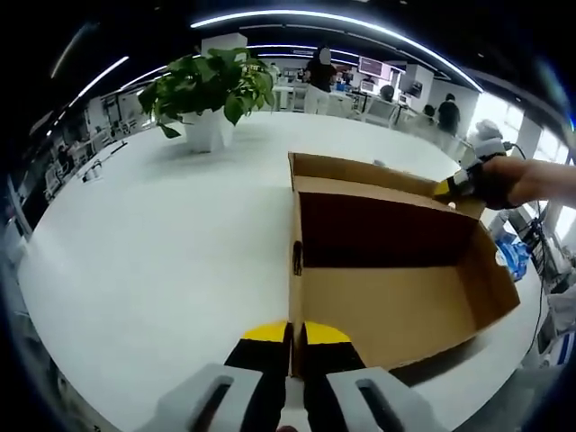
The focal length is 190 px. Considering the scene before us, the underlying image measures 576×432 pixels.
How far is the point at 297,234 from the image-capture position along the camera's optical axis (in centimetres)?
13.2

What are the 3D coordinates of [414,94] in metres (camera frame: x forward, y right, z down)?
(2.221, 2.152, -2.550)

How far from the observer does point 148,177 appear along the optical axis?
14.18 inches

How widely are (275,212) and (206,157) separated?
0.291 m

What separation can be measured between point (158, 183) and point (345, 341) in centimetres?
46.3

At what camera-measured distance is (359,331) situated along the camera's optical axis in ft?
0.527

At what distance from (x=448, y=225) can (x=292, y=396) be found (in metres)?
0.265

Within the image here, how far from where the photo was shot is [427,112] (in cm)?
181.1

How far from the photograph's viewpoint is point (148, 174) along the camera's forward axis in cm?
37.3

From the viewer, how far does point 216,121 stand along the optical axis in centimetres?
38.3

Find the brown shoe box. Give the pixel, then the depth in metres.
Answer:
(396, 270), 0.212 metres

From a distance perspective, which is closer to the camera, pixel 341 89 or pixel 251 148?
pixel 251 148

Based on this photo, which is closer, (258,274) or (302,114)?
(258,274)

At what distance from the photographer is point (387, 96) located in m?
1.783

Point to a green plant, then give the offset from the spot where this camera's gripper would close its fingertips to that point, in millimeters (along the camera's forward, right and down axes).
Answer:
[209,83], offset (149, -182, -370)

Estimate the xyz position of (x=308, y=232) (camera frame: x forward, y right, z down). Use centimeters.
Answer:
(19.8, 1.2, -0.1)

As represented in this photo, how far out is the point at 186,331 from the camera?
0.520 feet

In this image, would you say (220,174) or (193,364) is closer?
(193,364)

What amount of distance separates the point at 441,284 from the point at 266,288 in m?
0.237

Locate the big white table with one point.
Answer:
[135, 234]
